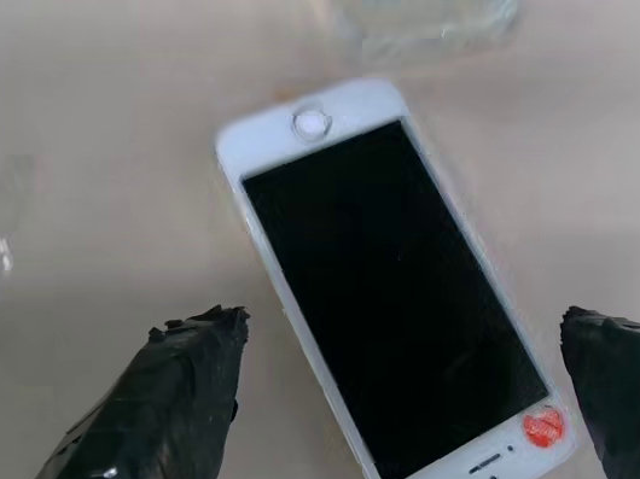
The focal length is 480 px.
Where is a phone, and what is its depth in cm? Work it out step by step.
Position in the image: (391, 297)
Edge pixels: (301, 346), (485, 254)
Apparent size = √((485 - 301)² + (346 - 254)²) = 206 px
Physical size ≈ 5.4 cm
Distance from the camera = focal length · physical size / apparent size = 480 · 5.4 / 206 = 12.6 cm
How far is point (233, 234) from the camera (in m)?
0.13
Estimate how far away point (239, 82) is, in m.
0.14
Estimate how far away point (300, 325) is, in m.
0.12
